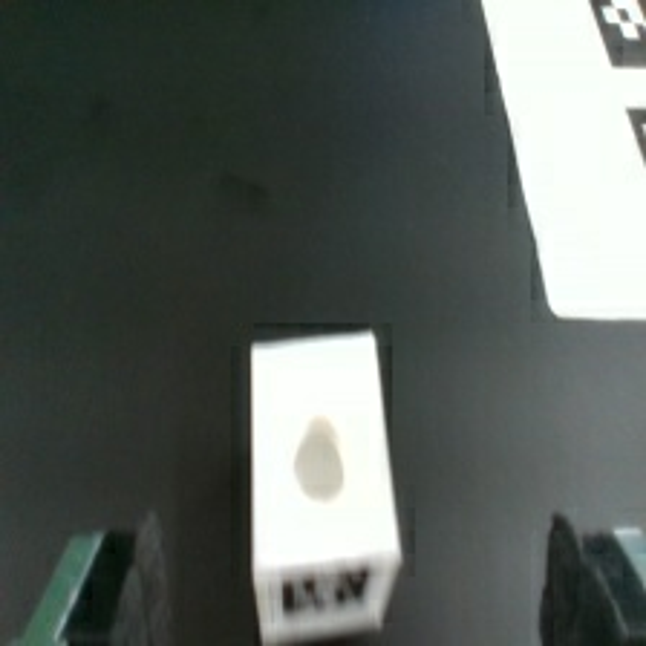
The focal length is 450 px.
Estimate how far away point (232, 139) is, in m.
0.18
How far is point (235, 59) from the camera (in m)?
0.19
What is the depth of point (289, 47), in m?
0.20
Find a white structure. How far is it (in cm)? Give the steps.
Position in the image: (327, 537)
Edge pixels: (253, 495), (390, 480)
Size in pixels = sqrt((390 - 253)^2 + (495 - 480)^2) = 138 px
Physical size: about 3.1 cm
Distance = focal length * physical size / size in pixels = 450 * 3.1 / 138 = 10.1 cm
